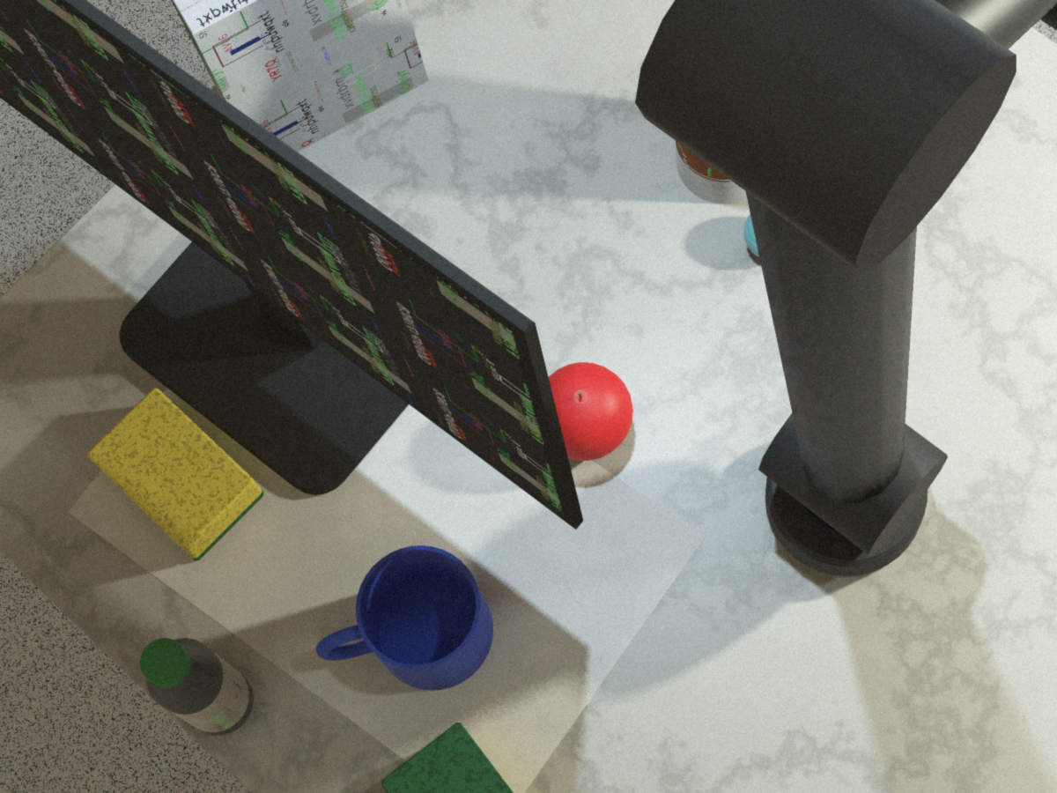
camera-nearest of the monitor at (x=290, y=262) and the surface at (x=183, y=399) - The monitor at (x=290, y=262)
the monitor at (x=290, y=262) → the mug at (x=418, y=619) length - 1ft
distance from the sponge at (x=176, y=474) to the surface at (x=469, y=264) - 1ft
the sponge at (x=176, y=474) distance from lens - 5ft
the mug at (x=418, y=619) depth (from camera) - 5ft
